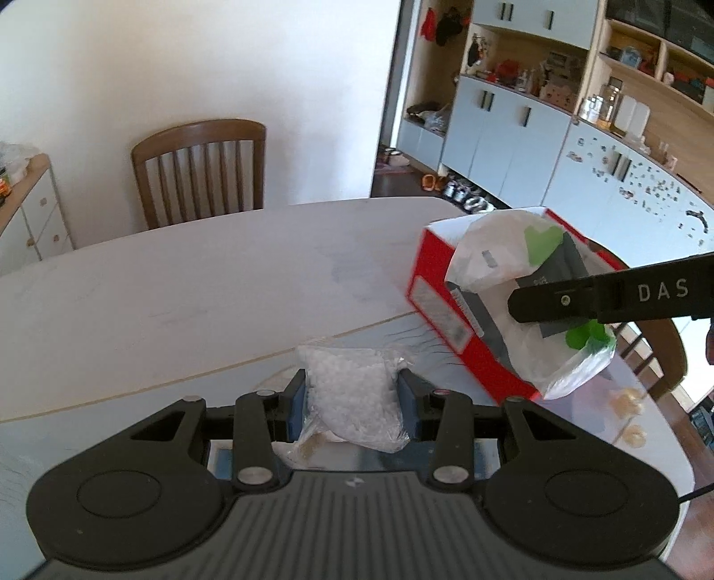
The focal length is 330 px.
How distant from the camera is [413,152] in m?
2.84

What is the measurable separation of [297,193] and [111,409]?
1.20m

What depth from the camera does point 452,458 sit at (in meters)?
0.07

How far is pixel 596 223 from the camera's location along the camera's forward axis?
1564 millimetres

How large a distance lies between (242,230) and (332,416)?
43.2cm

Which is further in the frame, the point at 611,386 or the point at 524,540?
the point at 611,386

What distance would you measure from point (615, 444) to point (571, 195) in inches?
74.17

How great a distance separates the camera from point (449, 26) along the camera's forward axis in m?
2.15

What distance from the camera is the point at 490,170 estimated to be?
7.141 feet

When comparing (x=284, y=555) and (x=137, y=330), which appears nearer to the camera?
(x=284, y=555)

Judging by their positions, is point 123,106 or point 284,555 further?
point 123,106

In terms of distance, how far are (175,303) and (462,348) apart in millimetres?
351

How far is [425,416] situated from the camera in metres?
0.10

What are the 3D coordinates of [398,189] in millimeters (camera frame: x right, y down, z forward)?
(354, -858, 2524)

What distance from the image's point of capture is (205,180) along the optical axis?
102.9 centimetres

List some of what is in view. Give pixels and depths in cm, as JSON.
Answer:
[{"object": "white oval table", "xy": [201, 285], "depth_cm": 40.6}, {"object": "red box", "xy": [446, 312], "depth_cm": 37.4}]

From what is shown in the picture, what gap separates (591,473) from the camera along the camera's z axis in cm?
4.9

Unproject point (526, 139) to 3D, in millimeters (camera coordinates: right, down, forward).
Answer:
(1143, -1045, 1811)
